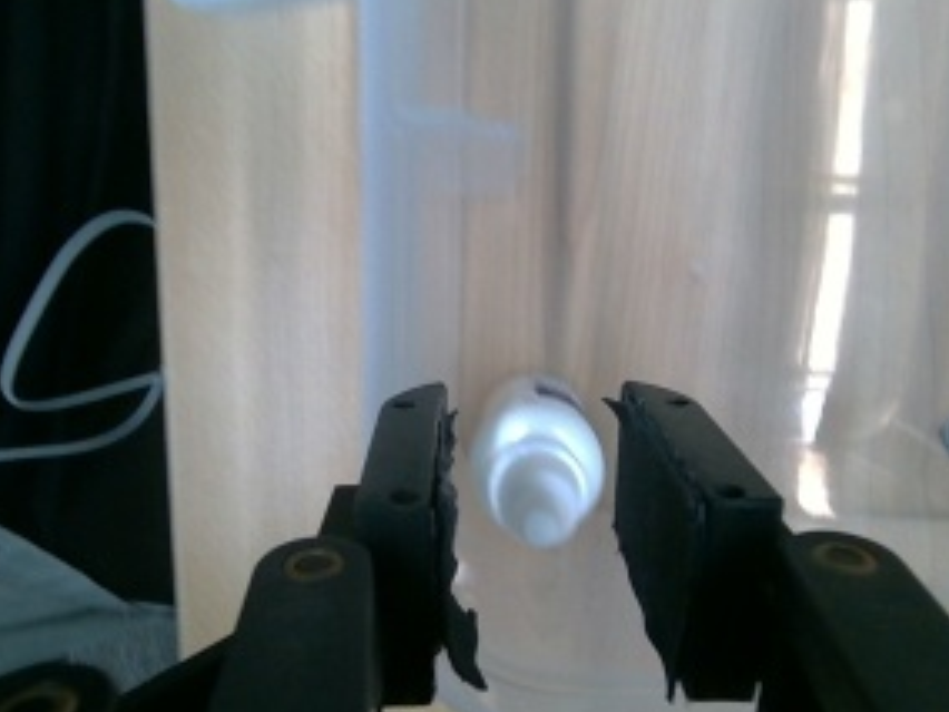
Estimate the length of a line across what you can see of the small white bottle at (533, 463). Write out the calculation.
True span ≈ 2.7 cm
Edge pixels: (481, 489), (592, 434)
Apparent span = √((592 - 481)² + (489 - 434)²) = 124 px
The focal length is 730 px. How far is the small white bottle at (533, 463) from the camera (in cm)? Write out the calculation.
Depth = focal length × true span / apparent span = 730 × 2.7 / 124 = 15.9 cm
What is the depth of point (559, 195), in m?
0.20
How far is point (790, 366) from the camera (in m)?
0.21
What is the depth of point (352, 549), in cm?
7.1
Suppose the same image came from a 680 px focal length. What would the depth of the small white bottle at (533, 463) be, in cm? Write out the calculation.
Depth = focal length × true span / apparent span = 680 × 2.7 / 124 = 14.8 cm
